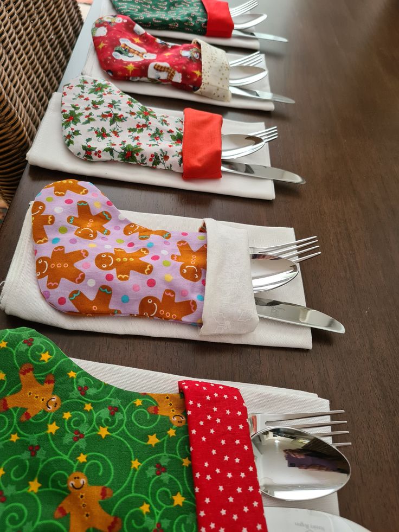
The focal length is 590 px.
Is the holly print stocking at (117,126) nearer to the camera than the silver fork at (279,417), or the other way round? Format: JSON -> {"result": "silver fork"}
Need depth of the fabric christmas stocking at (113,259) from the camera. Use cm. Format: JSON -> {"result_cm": 52.7}
